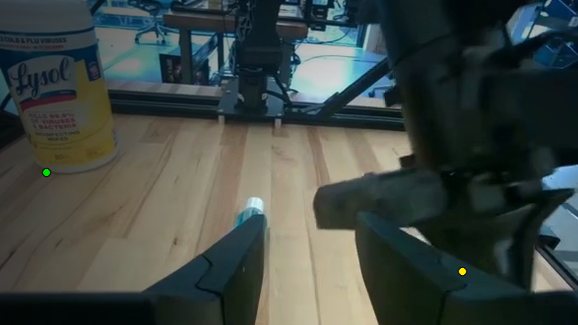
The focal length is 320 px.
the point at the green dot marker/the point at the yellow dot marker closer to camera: The point at the yellow dot marker
